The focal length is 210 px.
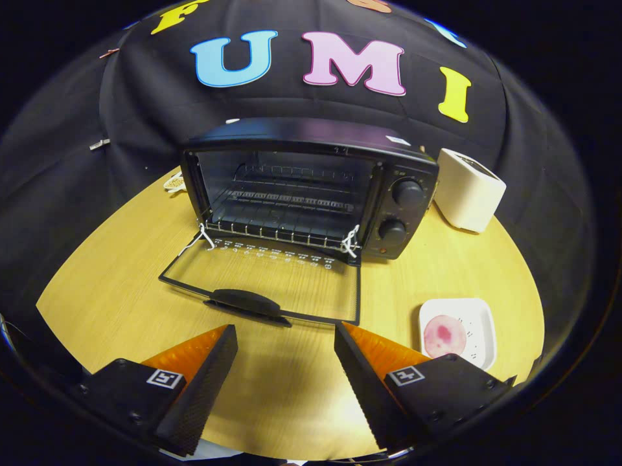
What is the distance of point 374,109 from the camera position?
0.599m

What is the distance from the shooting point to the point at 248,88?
0.545 meters

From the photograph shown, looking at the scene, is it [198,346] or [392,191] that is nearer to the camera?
[198,346]

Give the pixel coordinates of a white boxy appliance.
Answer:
[470, 191]

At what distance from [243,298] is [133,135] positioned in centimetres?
86.8

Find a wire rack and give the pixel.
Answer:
(289, 200)

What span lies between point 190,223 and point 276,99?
0.558 m

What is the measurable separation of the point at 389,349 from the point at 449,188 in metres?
0.494

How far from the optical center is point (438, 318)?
0.246 m

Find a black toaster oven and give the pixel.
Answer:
(315, 188)

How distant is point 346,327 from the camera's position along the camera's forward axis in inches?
5.25

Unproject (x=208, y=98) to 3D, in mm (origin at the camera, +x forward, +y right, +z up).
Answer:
(551, -347, 573)

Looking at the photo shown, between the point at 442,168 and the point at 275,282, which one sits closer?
the point at 275,282

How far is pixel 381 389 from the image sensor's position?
0.062 m

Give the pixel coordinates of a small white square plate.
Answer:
[483, 323]

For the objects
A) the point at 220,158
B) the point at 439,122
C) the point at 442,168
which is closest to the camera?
the point at 220,158

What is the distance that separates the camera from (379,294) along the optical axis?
0.286 metres

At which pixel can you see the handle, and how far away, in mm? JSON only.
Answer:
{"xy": [247, 303], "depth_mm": 222}

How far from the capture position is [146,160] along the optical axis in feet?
2.061

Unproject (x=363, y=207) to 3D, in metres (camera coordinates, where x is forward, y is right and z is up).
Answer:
(0.273, 0.070, 0.039)

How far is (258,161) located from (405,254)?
14.60 inches

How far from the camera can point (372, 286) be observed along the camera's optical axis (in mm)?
297

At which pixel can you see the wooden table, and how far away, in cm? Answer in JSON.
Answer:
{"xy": [127, 291], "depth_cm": 24.7}
